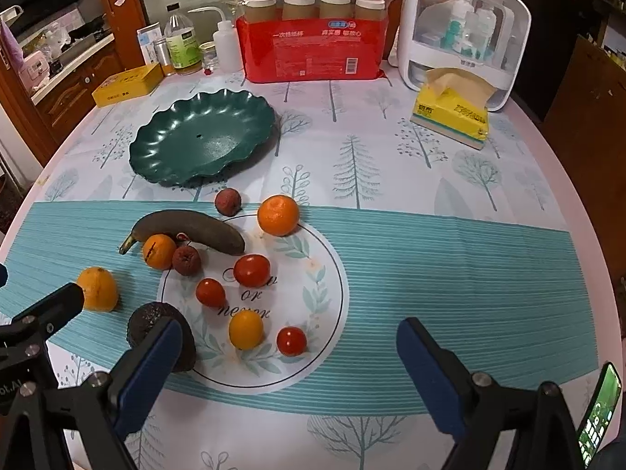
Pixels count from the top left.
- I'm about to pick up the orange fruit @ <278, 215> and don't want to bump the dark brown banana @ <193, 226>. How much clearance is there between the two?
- Approx. 2.3 centimetres
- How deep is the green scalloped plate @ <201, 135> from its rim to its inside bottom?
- Approx. 1.7 centimetres
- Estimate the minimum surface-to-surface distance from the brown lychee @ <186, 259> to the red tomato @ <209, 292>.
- Approx. 2.1 centimetres
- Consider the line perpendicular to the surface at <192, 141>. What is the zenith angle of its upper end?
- Approx. 0°
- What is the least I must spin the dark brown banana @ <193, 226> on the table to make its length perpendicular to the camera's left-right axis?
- Approx. 87°
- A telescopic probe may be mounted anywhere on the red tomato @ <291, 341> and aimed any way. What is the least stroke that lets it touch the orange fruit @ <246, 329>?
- Approx. 1.4 centimetres
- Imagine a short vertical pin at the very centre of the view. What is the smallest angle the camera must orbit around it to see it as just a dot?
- Approx. 33°
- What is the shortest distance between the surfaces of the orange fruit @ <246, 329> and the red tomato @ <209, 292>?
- Approx. 2.5 centimetres
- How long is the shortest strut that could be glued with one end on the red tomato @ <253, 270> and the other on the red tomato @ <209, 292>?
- Approx. 1.5 centimetres
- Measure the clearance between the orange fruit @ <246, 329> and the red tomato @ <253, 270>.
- Approx. 2.9 centimetres
